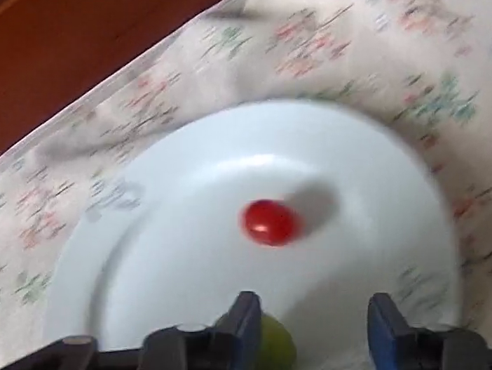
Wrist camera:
measured depth of the red cherry tomato near (268, 221):
9 inches.
the red cherry tomato near (268, 221) grip opening:
1 inch.
